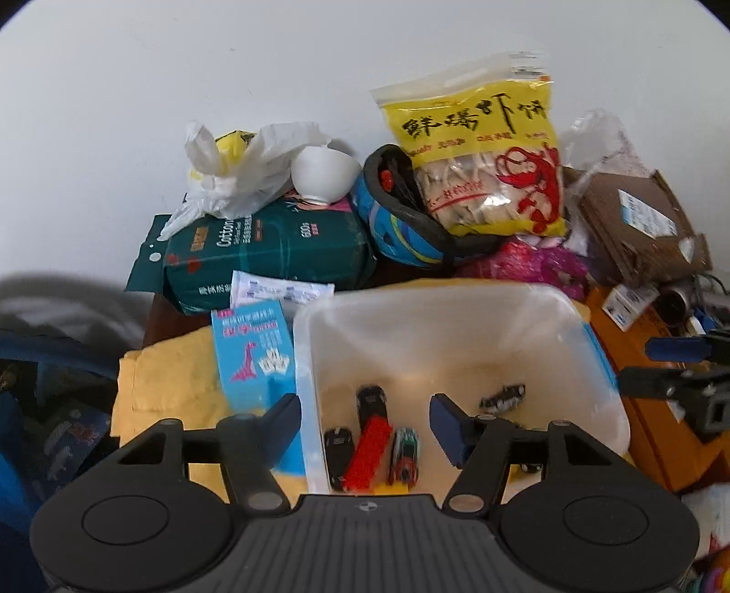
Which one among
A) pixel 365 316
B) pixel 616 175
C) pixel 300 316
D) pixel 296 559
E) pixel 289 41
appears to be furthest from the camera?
pixel 616 175

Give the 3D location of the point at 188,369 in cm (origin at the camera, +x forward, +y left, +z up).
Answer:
(34.4, 19.8, -5.1)

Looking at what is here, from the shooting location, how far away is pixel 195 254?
1.260 ft

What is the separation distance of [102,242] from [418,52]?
0.653 meters

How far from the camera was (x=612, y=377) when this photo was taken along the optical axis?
0.819 feet

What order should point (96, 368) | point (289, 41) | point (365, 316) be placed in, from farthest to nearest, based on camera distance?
1. point (96, 368)
2. point (289, 41)
3. point (365, 316)

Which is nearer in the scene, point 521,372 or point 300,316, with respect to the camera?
point 300,316

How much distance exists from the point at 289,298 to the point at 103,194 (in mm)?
421

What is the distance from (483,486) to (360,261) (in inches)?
15.49

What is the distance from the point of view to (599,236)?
1.242ft

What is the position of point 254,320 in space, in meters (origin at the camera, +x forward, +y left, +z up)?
(0.350, 0.118, 0.004)

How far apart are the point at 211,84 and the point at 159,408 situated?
43.9 cm

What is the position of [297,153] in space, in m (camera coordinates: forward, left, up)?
(0.398, 0.088, 0.222)

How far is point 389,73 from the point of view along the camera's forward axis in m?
0.403

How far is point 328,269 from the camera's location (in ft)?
1.423

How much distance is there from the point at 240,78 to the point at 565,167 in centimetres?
49.5

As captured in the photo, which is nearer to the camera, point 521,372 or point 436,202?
point 521,372

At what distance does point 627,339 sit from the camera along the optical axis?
1.187 feet

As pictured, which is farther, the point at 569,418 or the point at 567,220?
the point at 567,220

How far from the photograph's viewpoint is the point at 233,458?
7.5cm

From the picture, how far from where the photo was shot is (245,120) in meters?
0.424

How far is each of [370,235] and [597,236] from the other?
332mm

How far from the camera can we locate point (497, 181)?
412mm
